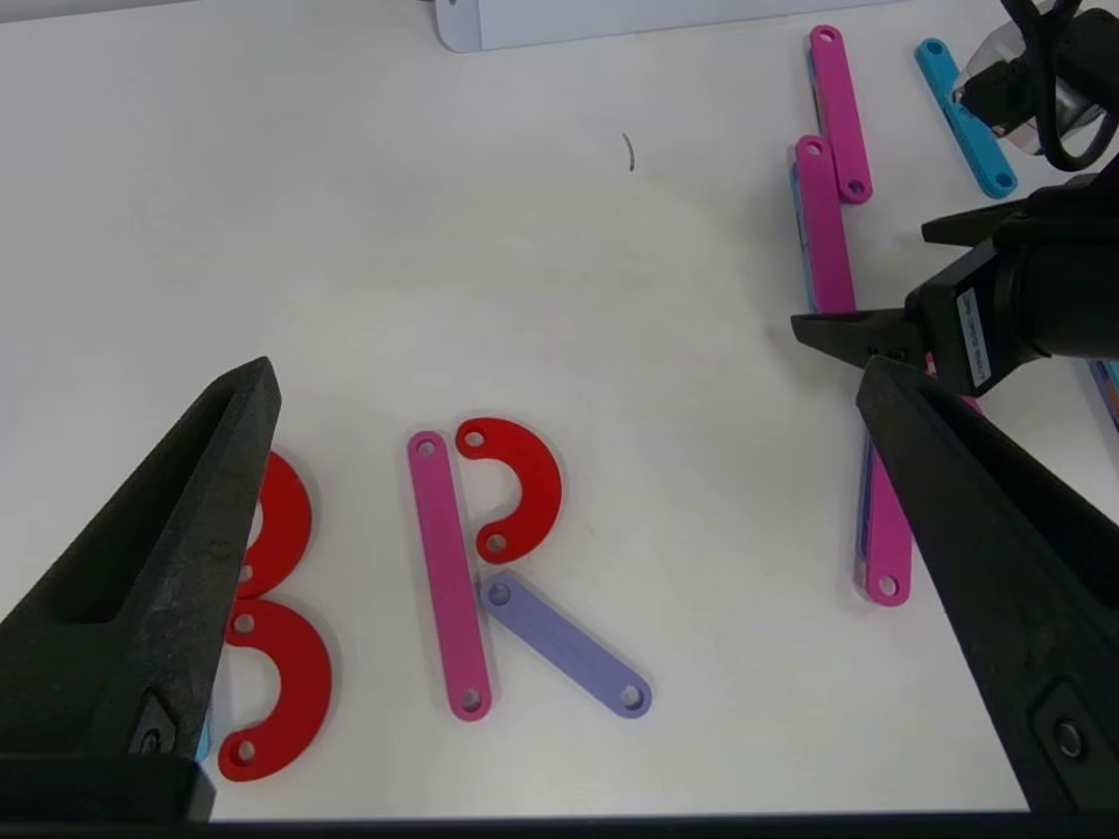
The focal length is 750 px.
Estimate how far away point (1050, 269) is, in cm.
28.5
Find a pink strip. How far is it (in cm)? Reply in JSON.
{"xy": [449, 575], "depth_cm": 33.2}
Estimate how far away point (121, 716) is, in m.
0.070
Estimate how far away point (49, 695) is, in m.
0.067
